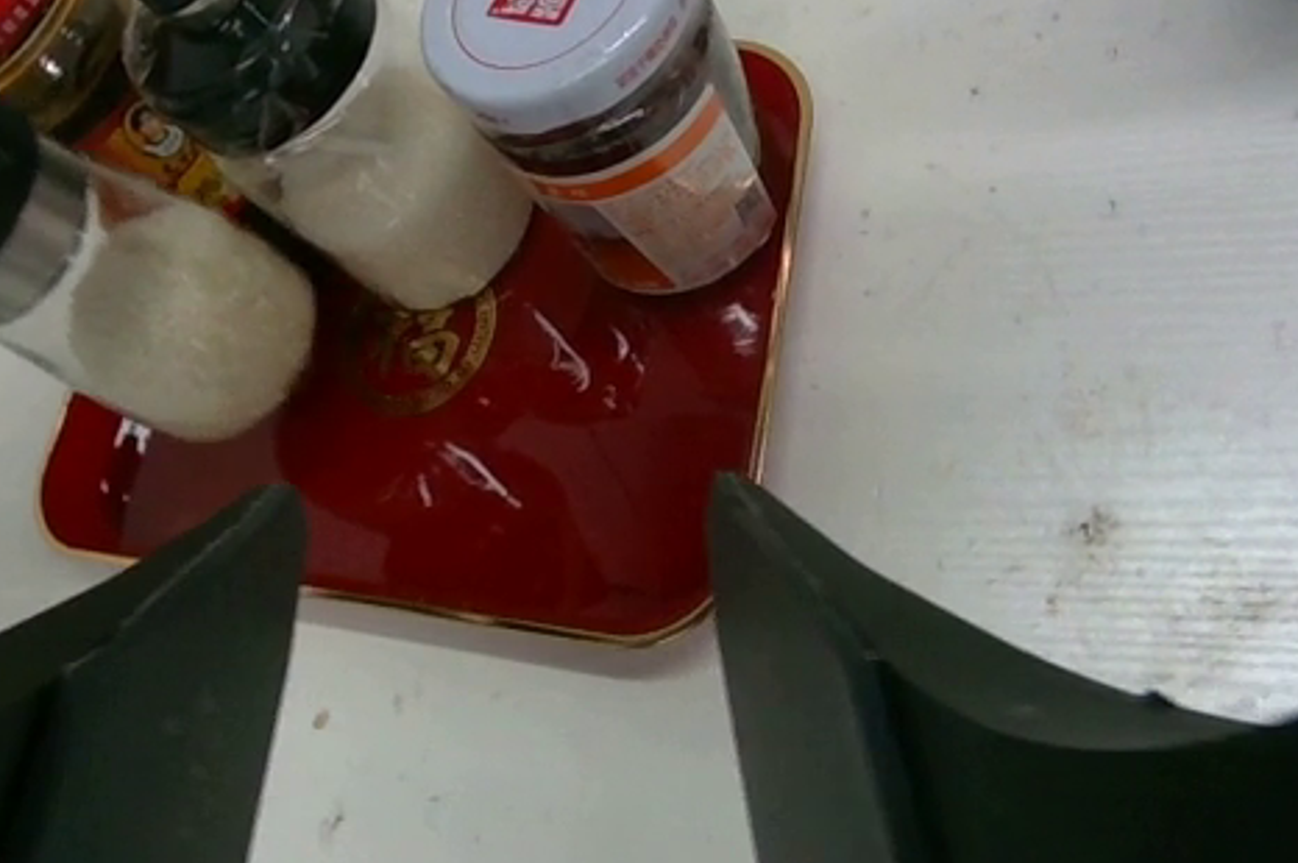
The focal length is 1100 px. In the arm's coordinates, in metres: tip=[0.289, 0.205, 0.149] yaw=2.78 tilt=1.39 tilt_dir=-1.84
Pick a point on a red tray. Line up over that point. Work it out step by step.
Red tray: at (499, 455)
Spot straight below the gripper: (769, 685)
Gap right in the image ≈ -0.067 m
Gap up in the image ≈ 0.069 m
Image right, in the arm's axes = (cos(yaw), sin(yaw)) = (cos(2.78), sin(2.78)) = (-0.935, 0.354)
Image up, in the arm's axes = (-sin(yaw), cos(yaw)) = (-0.354, -0.935)
Move = gap right × image right + gap up × image up = -0.067 × (-0.935, 0.354) + 0.069 × (-0.354, -0.935) = (0.038, -0.088) m
Target = tip + move = (0.289, 0.205) + (0.038, -0.088) = (0.327, 0.117) m
Length of the move = √(0.038² + (-0.088)²) = 0.096 m
Lined up already (within 0.02 m)? 0.096 ≥ 0.02, so no
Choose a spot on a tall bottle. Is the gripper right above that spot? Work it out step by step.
Tall bottle: at (266, 45)
Spot straight below the gripper: (769, 685)
Gap right in the image ≈ -0.067 m
Gap up in the image ≈ 0.124 m
Image right, in the arm's axes = (cos(yaw), sin(yaw)) = (cos(2.78), sin(2.78)) = (-0.935, 0.354)
Image up, in the arm's axes = (-sin(yaw), cos(yaw)) = (-0.354, -0.935)
Move = gap right × image right + gap up × image up = -0.067 × (-0.935, 0.354) + 0.124 × (-0.354, -0.935) = (0.019, -0.140) m
Target = tip + move = (0.289, 0.205) + (0.019, -0.140) = (0.308, 0.065) m
Length of the move = √(0.019² + (-0.140)²) = 0.141 m
Lined up (within 0.02 m)? 0.141 ≥ 0.02, so no
